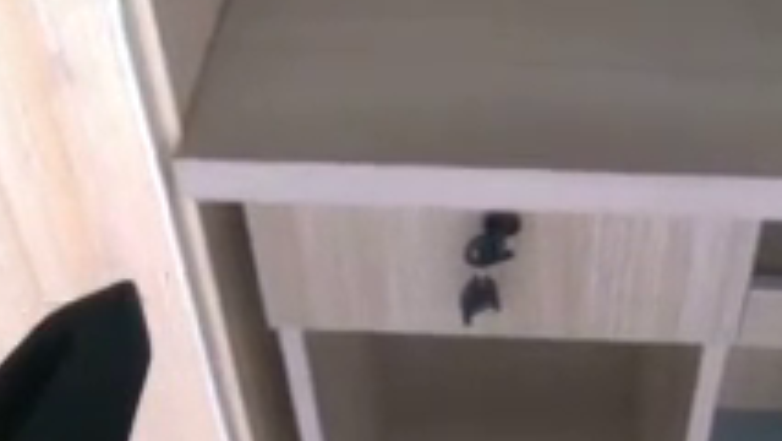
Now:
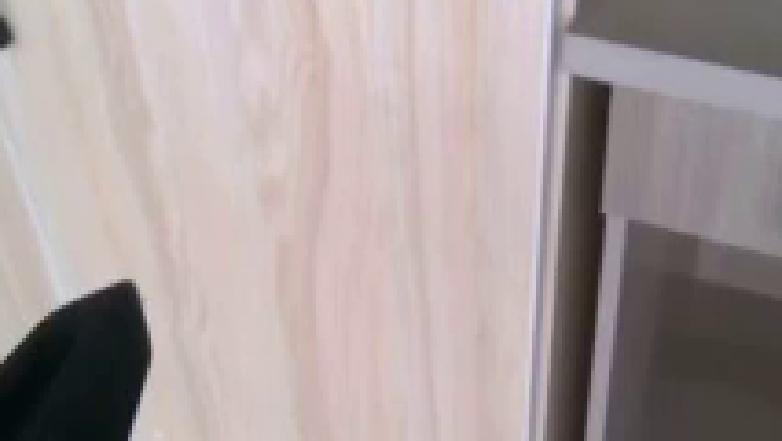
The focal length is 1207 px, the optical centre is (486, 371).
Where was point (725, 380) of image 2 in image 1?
[459, 425]
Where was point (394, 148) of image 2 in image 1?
[20, 309]
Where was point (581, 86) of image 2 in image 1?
[209, 209]
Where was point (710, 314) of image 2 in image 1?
[430, 358]
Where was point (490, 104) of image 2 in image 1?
[113, 245]
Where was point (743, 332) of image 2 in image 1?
[468, 370]
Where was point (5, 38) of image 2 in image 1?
out of view
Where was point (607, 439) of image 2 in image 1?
out of view
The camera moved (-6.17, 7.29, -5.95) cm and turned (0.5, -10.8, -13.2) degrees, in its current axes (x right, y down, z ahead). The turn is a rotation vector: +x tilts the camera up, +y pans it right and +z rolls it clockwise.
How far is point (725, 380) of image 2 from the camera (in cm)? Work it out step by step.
Same point in image 1: (459, 425)
Lens distortion: small
Without the rotation = (459, 425) rotated by (-0.5, 10.8, 13.2) degrees = (673, 455)
Shift in y = 455 - 380 = 75 px
Pixels from centre = 455 - 371 = 84 px
Depth = (focal length * move down - pixels from centre * move ahead) / shift = (1207 * 7.29 - 84 * (-5.95)) / 75 = (8799.03 - (-499.8)) / 75 = 9298.83 / 75 = 124.0 cm
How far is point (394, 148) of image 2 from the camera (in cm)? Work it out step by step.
Same point in image 1: (20, 309)
Lens distortion: small
Without the rotation = (20, 309) rotated by (-0.5, 10.8, 13.2) degrees = (288, 248)
Shift in x = 288 - 394 = -106 px
Pixels from centre = 288 - 486 = -198 px
Depth = (focal length * move right - pixels from centre * move ahead) / shift = (1207 * (-6.17) - (-198) * (-5.95)) / (-106) = (-7447.19 - 1178.1) / (-106) = -8625.29 / (-106) = 81.4 cm
